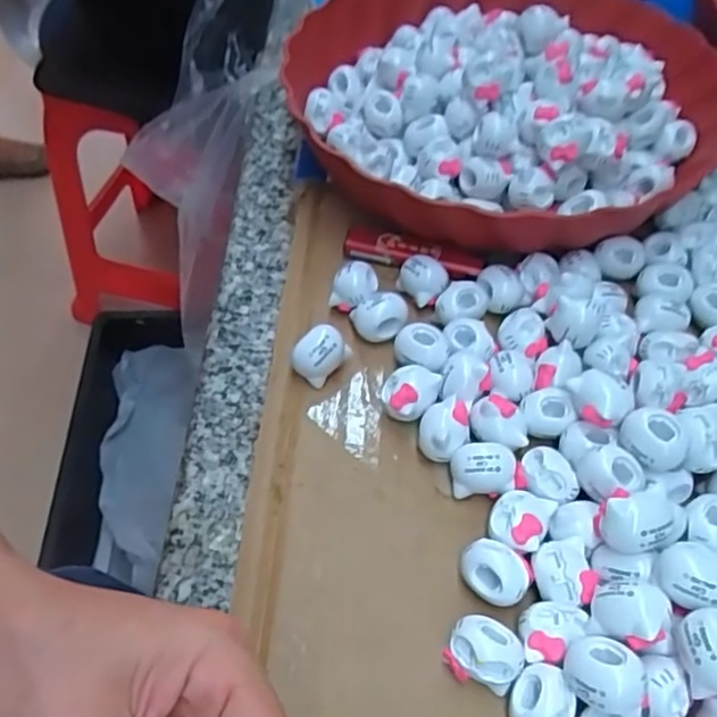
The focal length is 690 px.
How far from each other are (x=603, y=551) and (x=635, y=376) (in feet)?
0.298

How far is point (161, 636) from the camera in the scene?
187 millimetres

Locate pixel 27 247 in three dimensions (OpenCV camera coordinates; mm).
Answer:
(-720, -239, 1499)

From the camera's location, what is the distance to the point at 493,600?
25.1 centimetres

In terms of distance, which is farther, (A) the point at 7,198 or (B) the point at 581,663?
(A) the point at 7,198

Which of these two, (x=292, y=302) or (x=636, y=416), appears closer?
(x=636, y=416)

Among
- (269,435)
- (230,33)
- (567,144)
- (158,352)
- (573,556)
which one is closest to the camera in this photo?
(573,556)

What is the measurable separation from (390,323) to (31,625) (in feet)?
0.663

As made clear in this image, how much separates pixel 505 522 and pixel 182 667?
0.136m

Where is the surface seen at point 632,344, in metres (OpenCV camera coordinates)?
(0.124, -0.005, 0.319)

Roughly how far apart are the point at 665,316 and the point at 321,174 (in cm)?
20.2

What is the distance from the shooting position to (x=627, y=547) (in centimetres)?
24.6

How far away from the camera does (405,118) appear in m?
0.392

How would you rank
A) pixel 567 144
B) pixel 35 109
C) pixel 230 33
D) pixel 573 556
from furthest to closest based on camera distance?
pixel 35 109
pixel 230 33
pixel 567 144
pixel 573 556

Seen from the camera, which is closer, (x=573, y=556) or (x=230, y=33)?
(x=573, y=556)

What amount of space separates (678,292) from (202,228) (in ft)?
1.341

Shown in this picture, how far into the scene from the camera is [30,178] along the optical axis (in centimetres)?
147.1

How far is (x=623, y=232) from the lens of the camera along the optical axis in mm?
355

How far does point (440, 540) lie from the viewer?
0.277m

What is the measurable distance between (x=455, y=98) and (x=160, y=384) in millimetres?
866

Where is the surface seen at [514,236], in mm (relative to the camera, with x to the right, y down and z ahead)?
(75, -58, 342)

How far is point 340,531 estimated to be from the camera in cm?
27.8

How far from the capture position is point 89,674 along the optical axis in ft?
0.578
